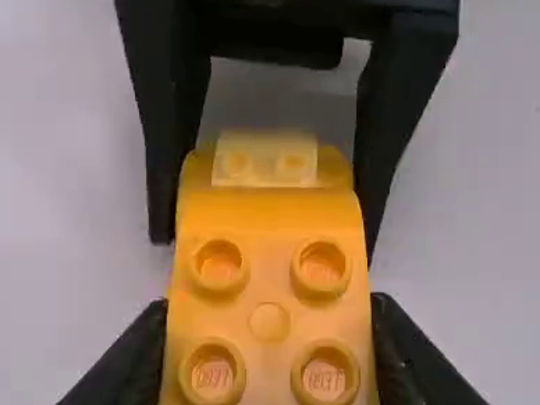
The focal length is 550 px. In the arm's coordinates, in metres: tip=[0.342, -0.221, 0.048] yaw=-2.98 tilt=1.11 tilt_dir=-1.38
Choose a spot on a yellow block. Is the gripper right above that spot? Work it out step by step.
Yellow block: at (270, 350)
Going straight down, the gripper lands at: (270, 326)
Error right in the picture ≈ 0.001 m
Error up in the picture ≈ -0.007 m
Picture right, in the arm's axes = (cos(yaw), sin(yaw)) = (cos(-2.98), sin(-2.98)) = (-0.987, -0.161)
Picture up, in the arm's axes = (-sin(yaw), cos(yaw)) = (0.161, -0.987)
Move = error right * picture right + error up * picture up = 0.001 * (-0.987, -0.161) + (-0.007) * (0.161, -0.987) = (-0.002, 0.007) m
Target = tip + move = (0.342, -0.221) + (-0.002, 0.007) = (0.340, -0.214) m
Length of the move = sqrt((-0.002)^2 + 0.007^2) = 0.007 m
Lined up (within 0.02 m)? 0.007 < 0.02, so yes
